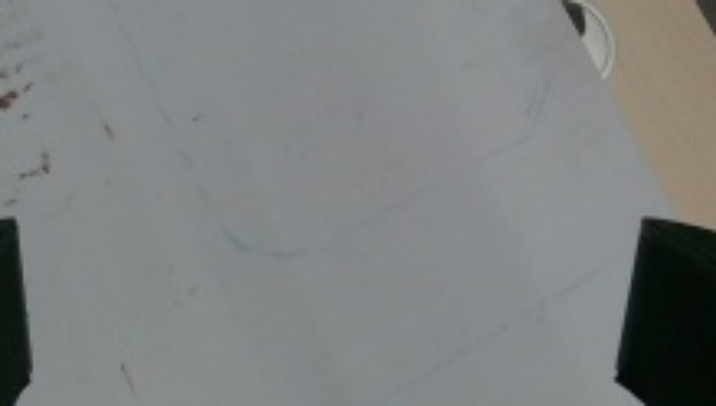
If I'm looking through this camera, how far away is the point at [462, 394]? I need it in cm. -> 32.7 cm.
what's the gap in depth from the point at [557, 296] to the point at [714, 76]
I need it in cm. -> It's 7.2 cm farther away.
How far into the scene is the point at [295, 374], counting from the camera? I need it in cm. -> The camera is 30.8 cm from the point at [295, 374].
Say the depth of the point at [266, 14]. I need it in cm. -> Around 33.0 cm.
